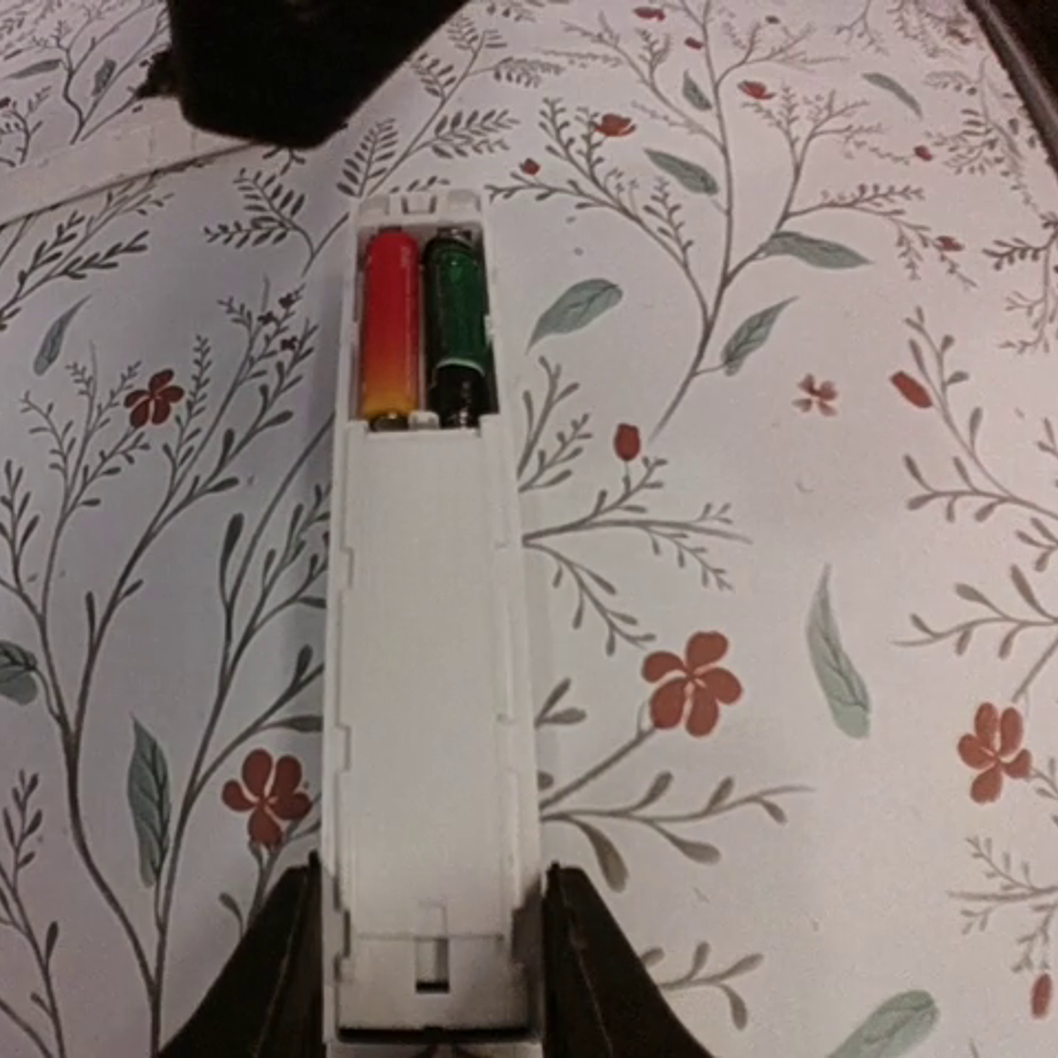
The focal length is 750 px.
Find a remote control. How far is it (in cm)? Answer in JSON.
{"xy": [422, 728], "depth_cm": 9.8}
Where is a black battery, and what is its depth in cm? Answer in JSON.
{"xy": [459, 325], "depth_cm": 12.8}
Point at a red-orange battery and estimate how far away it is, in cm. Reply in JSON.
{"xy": [389, 325], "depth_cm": 12.9}
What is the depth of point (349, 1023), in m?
0.081
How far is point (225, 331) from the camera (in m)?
0.162
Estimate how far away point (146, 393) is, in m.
0.156
